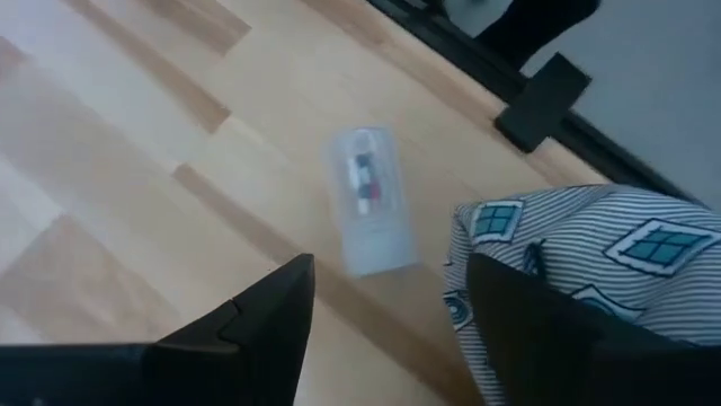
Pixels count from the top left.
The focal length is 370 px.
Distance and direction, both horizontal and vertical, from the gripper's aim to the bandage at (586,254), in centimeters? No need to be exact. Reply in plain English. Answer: Adjust 5 cm right and 1 cm up.
